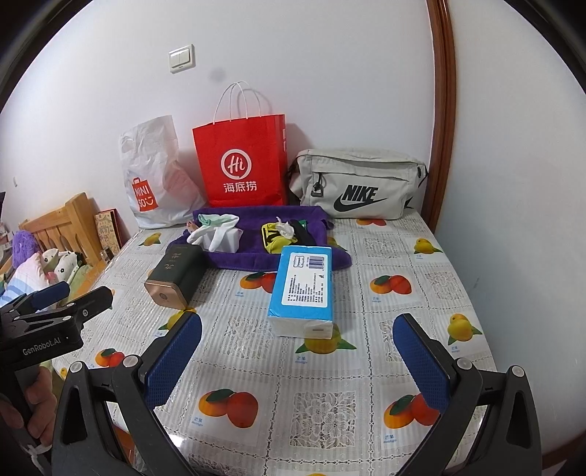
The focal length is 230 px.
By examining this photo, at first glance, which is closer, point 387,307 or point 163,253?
point 387,307

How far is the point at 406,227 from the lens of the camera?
57.1 cm

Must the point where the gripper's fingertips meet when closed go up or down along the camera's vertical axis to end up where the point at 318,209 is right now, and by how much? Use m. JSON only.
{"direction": "up", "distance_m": 0.140}

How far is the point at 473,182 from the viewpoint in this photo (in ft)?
1.54

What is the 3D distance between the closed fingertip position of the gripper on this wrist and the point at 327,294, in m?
0.20

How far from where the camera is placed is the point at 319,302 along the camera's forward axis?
0.31m

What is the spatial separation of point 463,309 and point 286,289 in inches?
13.24

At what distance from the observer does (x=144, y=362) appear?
0.06m

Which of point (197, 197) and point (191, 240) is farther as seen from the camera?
point (197, 197)

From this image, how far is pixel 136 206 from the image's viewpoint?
554 millimetres

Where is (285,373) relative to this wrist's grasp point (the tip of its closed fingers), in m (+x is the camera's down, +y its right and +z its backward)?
(0.136, -0.019, -0.151)

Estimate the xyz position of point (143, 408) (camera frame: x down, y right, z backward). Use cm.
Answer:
(4.8, -4.6, -4.2)

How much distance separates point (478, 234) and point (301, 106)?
61.8cm

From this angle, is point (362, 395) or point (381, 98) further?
point (381, 98)

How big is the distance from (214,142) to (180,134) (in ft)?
0.71

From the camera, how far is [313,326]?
30.2 centimetres

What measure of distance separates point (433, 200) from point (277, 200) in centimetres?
53.2

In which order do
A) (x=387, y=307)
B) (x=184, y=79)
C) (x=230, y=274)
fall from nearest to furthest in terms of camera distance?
1. (x=387, y=307)
2. (x=230, y=274)
3. (x=184, y=79)

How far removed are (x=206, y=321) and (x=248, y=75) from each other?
0.65 metres

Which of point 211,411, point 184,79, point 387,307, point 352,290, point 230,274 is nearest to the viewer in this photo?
point 211,411

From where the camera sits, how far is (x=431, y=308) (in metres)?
0.35

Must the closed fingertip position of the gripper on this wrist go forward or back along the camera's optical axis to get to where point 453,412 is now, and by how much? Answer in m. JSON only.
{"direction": "back", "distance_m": 0.088}

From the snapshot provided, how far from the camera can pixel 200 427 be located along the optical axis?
0.21 meters

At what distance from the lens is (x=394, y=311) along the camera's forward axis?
0.35 m

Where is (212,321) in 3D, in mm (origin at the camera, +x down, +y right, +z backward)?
(124, -147, -354)

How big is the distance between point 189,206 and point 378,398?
0.65 metres

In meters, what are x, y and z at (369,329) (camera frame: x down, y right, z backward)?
(0.128, 0.114, -0.332)
